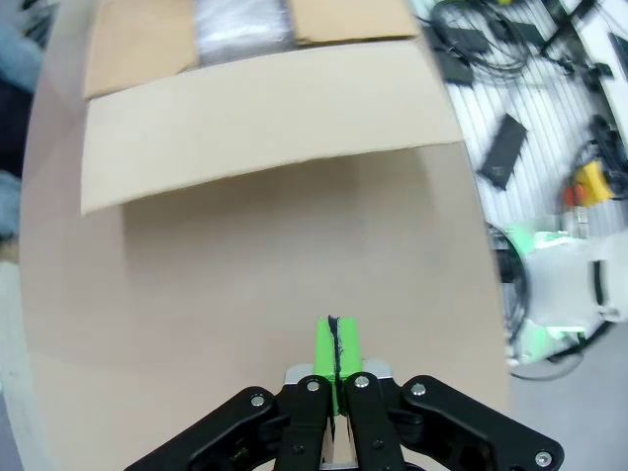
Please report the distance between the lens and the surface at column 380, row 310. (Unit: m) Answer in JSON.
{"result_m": 0.37}
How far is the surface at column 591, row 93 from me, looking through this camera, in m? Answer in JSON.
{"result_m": 0.63}
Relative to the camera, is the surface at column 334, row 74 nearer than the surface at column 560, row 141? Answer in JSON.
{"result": true}
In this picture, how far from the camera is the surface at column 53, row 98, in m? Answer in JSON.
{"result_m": 0.40}
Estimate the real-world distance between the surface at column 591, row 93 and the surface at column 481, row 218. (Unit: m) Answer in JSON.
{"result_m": 0.62}
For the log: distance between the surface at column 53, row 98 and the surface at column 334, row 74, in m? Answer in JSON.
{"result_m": 0.41}
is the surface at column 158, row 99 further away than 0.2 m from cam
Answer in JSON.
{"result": true}
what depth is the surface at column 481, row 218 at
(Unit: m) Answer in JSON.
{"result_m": 0.40}
